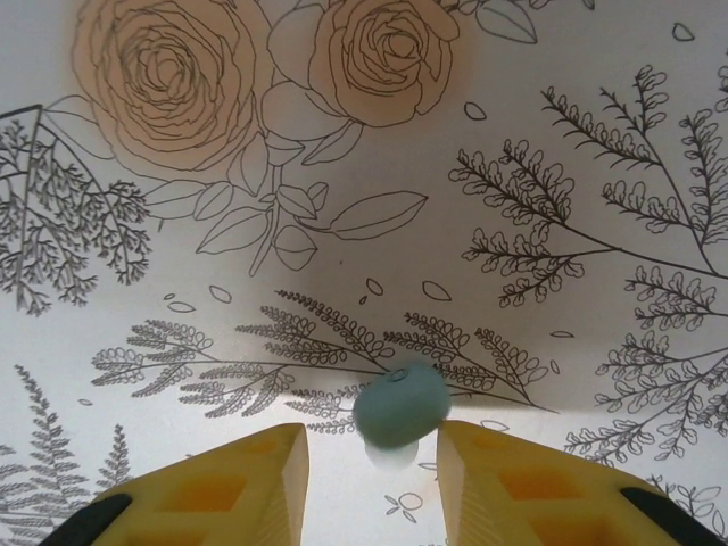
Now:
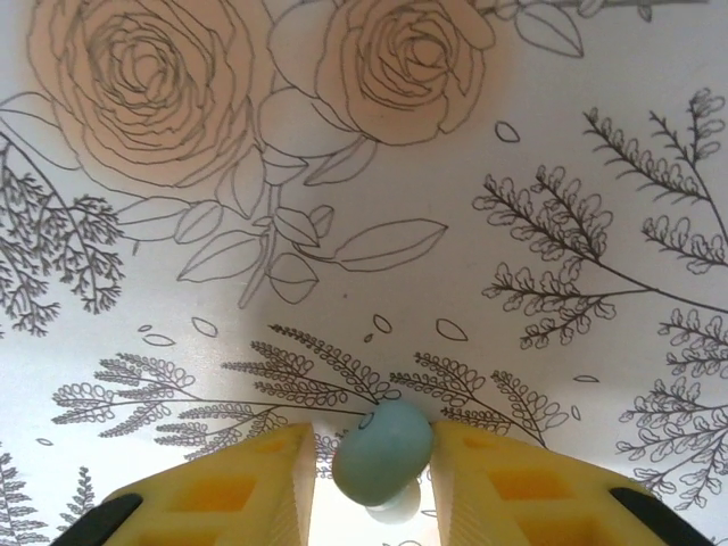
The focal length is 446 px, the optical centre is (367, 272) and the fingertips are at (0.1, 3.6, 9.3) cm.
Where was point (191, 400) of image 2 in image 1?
[210, 362]
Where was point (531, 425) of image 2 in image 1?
[514, 380]
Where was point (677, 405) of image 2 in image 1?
[648, 358]
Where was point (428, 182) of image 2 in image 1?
[408, 158]
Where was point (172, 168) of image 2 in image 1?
[190, 155]
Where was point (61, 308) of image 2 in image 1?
[99, 281]
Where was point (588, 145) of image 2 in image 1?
[548, 119]
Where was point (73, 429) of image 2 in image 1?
[109, 390]
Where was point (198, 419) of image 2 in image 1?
[216, 378]
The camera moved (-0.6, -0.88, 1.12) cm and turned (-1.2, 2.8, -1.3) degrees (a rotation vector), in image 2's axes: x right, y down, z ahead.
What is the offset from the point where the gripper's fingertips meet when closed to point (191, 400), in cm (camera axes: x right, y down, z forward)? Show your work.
In image 1: (210, 362)
Lens distortion: small
Without the rotation = (210, 362) rotated by (1.2, -2.8, 1.3) degrees = (184, 350)
Disparity in y = 350 - 400 = -50 px
Pixels from centre = 350 - 272 = 78 px
Depth = (focal length × move down - pixels from centre × move ahead) / disparity = (446 × (-0.88) - 78 × 1.12) / (-50) = (-392.48 - 87.36) / (-50) = -479.84 / (-50) = 9.6 cm
Right of the camera = (x - centre x) × depth / focal length = (191 - 367) × 9.6 / 446 = -3.8 cm
Down from the camera = (y - centre y) × depth / focal length = (400 - 272) × 9.6 / 446 = 2.8 cm
Offset = (right, down, depth) - fingertips = (-3.8, 2.8, 9.6) - (0.1, 3.6, 9.3) = (-3.9, -0.8, 0.3) cm
Between the fingers? maybe
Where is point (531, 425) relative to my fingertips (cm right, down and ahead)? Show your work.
In image 1: (514, 380)
Lens distortion: small
Without the rotation = (514, 380) rotated by (1.2, -2.8, 1.3) degrees = (487, 372)
Disparity in y = 372 - 425 = -53 px
Pixels from centre = 372 - 272 = 100 px
Depth = (focal length × move down - pixels from centre × move ahead) / disparity = (446 × (-0.88) - 100 × 1.12) / (-53) = (-392.48 - 112) / (-53) = -504.48 / (-53) = 9.5 cm
Right of the camera = (x - centre x) × depth / focal length = (531 - 367) × 9.5 / 446 = 3.5 cm
Down from the camera = (y - centre y) × depth / focal length = (425 - 272) × 9.5 / 446 = 3.3 cm
Offset = (right, down, depth) - fingertips = (3.5, 3.3, 9.5) - (0.1, 3.6, 9.3) = (3.4, -0.3, 0.2) cm
Between the fingers? maybe
